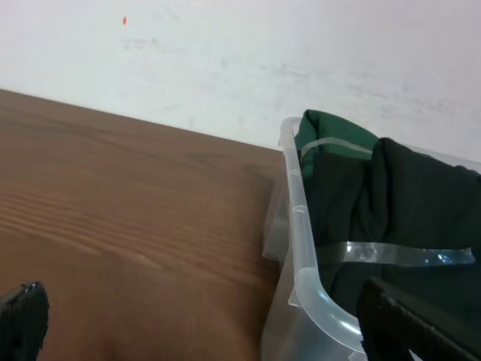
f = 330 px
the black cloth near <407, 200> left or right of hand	right
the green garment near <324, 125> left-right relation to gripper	right
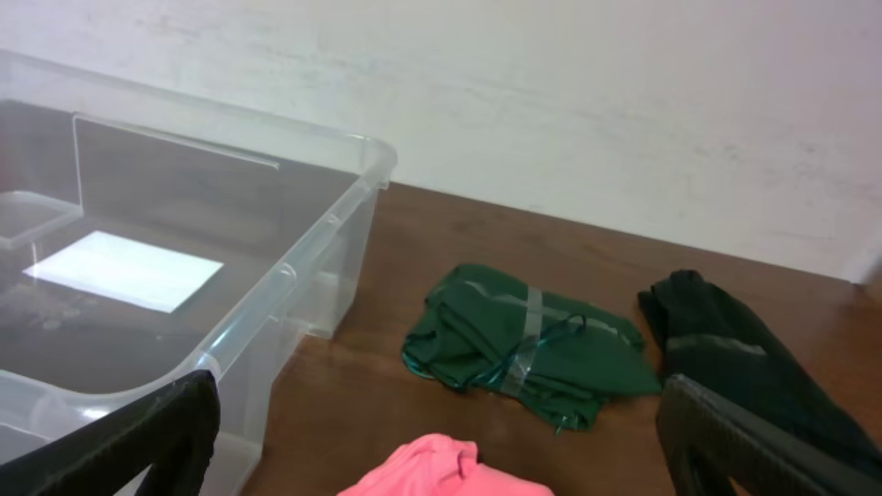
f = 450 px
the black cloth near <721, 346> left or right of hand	right
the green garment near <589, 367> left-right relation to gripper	right
